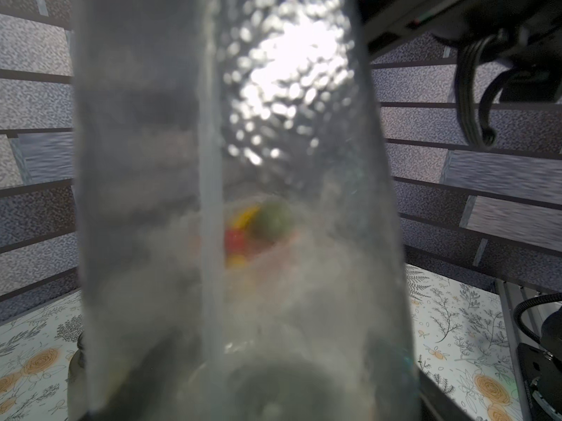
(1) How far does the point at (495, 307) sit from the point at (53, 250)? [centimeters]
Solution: Close to 90.8 centimeters.
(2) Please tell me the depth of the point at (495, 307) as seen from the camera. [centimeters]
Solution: Approximately 50.9 centimeters.
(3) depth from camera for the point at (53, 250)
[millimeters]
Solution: Estimated at 459 millimeters.
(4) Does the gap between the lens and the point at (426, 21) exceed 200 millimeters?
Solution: no
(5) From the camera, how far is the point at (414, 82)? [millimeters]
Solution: It's about 585 millimeters away.
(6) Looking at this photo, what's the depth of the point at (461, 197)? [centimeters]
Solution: Its depth is about 59.6 centimeters.
